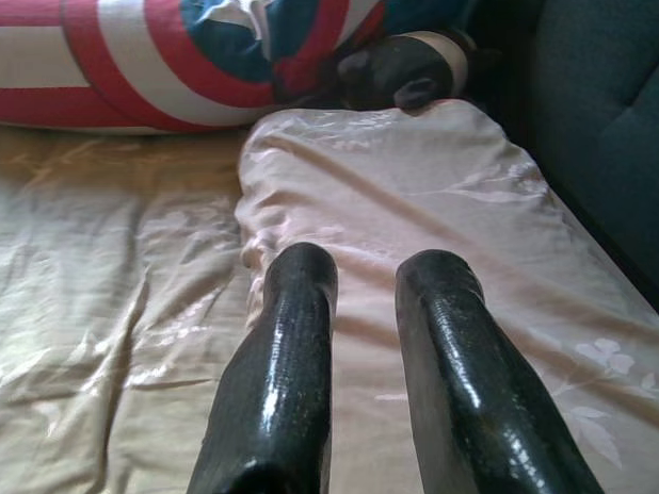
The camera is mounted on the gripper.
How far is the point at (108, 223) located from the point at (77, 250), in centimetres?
5.5 centimetres
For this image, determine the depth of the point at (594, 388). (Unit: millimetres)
320 millimetres
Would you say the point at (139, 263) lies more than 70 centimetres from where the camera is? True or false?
False
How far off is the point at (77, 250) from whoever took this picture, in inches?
20.8 inches
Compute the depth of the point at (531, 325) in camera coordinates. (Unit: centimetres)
35.9 centimetres
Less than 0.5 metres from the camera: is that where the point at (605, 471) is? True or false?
True
